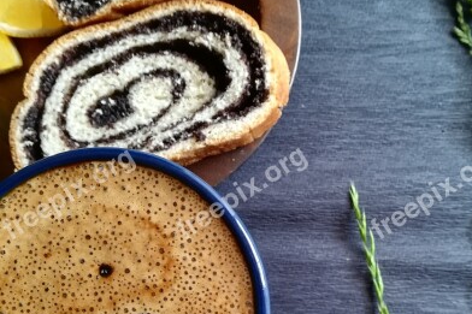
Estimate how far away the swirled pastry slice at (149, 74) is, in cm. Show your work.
Endpoints: (22, 86), (291, 81)
Actual span ≈ 8.4 cm
Span in pixels = sqrt((291 - 22)^2 + (86 - 81)^2) = 269 px
Focal length ≈ 690 px
Distance from the camera = focal length * actual span / span in pixels = 690 * 8.4 / 269 = 21.5 cm
